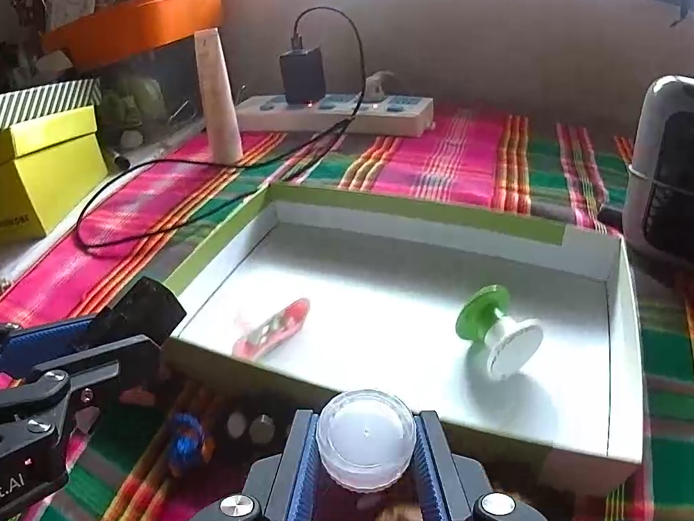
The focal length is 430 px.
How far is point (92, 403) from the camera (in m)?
0.12
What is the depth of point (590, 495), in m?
0.15
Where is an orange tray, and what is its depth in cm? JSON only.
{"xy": [122, 30], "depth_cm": 39.2}
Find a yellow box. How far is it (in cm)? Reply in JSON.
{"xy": [22, 196], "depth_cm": 33.1}
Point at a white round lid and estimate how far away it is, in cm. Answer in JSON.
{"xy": [365, 428], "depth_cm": 11.2}
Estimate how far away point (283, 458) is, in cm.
9.6
